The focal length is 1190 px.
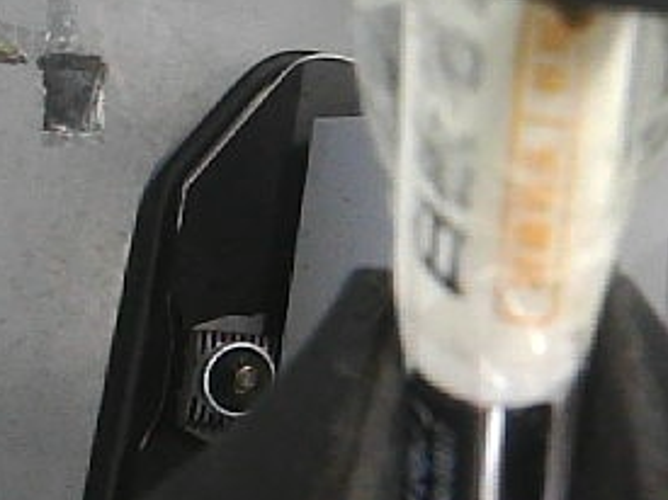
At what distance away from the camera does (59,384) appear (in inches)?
38.99

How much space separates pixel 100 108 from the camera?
101.9cm

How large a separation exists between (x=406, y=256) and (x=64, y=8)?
96.3 cm

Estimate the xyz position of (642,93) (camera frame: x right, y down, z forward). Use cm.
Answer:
(2.3, -1.1, 8.6)

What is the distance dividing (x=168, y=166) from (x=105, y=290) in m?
0.11

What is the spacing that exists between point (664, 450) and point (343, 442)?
0.074 feet

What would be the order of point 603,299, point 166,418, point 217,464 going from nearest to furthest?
point 217,464 < point 603,299 < point 166,418

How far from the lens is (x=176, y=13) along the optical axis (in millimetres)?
1047

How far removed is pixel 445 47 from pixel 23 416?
93.7cm

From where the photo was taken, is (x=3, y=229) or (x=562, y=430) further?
(x=3, y=229)

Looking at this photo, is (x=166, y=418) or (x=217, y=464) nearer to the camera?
(x=217, y=464)

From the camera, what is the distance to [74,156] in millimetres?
1007

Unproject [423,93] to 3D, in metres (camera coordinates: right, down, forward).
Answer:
(0.007, -0.012, 0.089)

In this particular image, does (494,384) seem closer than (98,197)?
Yes

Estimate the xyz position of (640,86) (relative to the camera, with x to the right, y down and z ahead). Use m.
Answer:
(0.022, -0.012, 0.085)

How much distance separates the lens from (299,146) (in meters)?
0.94

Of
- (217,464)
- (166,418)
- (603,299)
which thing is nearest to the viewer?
(217,464)

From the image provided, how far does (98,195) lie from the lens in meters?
1.01

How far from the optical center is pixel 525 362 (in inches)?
3.66

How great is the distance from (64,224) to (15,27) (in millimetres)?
164

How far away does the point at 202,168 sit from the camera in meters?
0.96

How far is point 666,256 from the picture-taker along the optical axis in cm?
55.8
